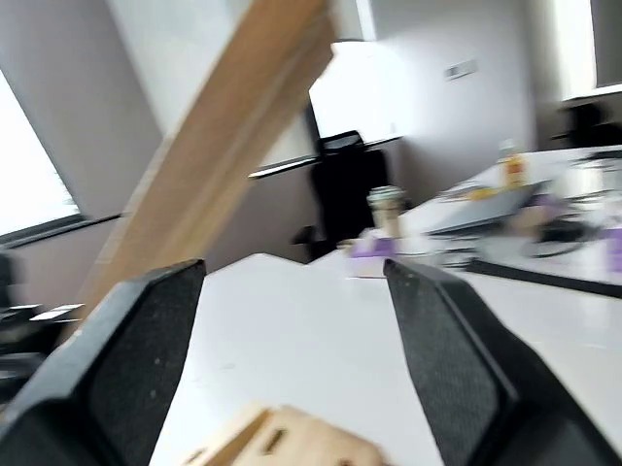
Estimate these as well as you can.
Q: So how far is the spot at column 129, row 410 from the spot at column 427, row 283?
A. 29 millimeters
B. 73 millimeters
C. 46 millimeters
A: B
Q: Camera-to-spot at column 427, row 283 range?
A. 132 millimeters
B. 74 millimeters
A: B
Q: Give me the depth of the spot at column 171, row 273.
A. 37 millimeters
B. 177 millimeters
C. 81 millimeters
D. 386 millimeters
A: C
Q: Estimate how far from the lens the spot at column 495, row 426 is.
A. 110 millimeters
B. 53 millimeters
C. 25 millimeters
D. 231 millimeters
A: B
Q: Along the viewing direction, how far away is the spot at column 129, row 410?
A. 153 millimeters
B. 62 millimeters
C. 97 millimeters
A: B
